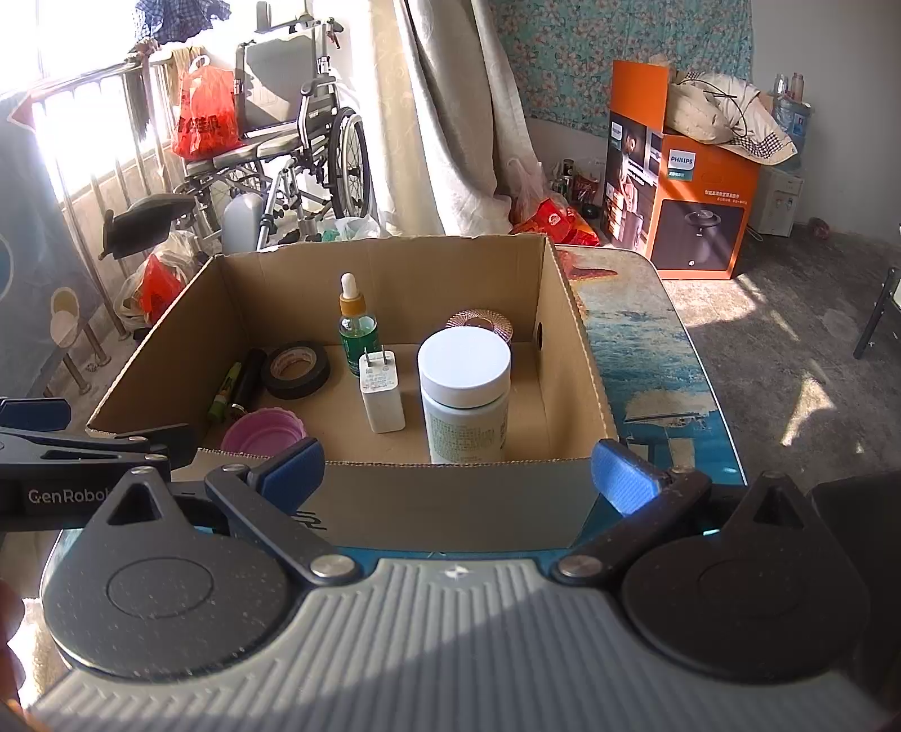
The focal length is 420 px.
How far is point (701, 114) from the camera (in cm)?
98.7
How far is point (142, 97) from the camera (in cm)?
120.9
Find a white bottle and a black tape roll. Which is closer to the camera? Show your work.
White bottle: pixel (464, 364), depth ~ 22.9 cm
Black tape roll: pixel (282, 387), depth ~ 35.8 cm
Depths: 22.9 < 35.8
Closer to the camera: white bottle
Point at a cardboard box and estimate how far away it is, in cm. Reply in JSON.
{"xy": [380, 499], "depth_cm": 19.3}
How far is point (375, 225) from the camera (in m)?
1.38
